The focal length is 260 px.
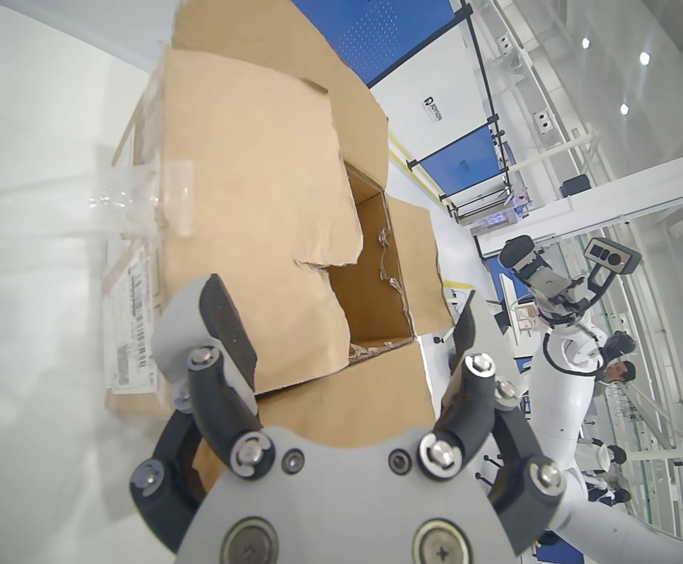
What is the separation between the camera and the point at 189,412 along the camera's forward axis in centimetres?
7.8

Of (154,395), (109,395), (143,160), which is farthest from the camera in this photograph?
(109,395)

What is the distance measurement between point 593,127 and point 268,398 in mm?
6831

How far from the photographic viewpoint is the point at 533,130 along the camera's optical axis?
4513mm

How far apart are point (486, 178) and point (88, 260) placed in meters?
4.542

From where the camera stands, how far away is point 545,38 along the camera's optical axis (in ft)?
13.626

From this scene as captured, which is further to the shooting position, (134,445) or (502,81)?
(502,81)

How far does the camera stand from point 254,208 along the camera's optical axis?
168 mm

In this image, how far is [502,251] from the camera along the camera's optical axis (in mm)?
406

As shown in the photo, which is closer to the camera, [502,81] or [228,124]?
[228,124]

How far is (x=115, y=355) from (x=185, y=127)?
0.166 metres

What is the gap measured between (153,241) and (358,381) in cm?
18.1

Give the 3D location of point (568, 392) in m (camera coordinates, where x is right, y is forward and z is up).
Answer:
(0.380, 0.417, -0.191)

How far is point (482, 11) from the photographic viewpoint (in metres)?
4.002

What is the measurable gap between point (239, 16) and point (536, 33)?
679.1 cm

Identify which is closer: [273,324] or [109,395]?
[273,324]

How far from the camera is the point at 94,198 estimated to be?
233mm

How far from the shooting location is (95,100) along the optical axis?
0.250m

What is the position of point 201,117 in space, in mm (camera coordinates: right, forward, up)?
(-95, 159, 107)

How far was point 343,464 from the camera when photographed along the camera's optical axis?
5.7 cm

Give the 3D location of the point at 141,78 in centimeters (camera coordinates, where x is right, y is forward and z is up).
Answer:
(-26.0, 29.6, 25.5)

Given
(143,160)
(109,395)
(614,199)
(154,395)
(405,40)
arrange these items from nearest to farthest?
(154,395)
(143,160)
(109,395)
(405,40)
(614,199)

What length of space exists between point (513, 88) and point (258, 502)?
633.9 cm
